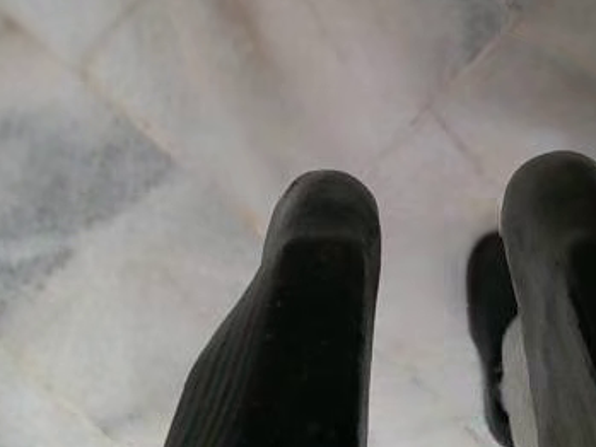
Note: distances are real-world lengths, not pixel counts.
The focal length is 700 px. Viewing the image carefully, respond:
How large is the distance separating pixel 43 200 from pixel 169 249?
0.133 m

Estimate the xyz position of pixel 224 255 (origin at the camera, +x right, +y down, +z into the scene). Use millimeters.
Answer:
(-67, 29, 667)

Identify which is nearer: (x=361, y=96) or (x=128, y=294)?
(x=361, y=96)

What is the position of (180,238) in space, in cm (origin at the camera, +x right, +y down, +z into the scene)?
(-10.8, 1.3, 67.5)

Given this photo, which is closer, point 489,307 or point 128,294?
point 489,307

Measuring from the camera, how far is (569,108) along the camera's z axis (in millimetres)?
589

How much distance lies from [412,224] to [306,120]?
13.7 cm

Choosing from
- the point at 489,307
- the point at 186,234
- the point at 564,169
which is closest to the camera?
the point at 564,169

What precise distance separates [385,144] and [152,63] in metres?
0.232

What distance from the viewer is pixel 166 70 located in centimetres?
66.3

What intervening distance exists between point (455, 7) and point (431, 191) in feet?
0.556

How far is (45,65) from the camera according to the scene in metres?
0.688

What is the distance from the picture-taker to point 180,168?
669 mm

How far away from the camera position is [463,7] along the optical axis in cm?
60.1

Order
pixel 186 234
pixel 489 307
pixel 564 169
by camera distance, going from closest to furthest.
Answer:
pixel 564 169
pixel 489 307
pixel 186 234

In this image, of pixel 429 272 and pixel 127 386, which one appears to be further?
pixel 127 386

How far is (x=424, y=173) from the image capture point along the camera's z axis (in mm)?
622

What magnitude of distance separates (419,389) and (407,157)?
0.704ft

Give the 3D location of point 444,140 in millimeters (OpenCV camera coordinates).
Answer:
(134, -75, 616)

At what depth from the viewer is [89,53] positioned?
67.7 centimetres

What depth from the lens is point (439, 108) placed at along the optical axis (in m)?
0.614

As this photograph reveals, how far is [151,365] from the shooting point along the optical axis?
0.692 metres

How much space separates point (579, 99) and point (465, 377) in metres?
0.274
